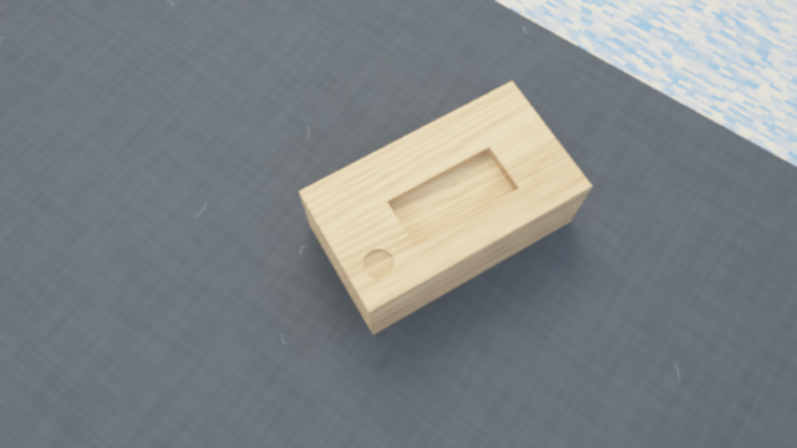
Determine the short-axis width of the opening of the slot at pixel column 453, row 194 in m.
0.038

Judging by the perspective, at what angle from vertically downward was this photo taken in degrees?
22

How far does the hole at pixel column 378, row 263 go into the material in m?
0.004

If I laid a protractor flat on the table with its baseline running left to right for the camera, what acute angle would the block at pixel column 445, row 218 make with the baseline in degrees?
30

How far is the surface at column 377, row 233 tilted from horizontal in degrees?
0

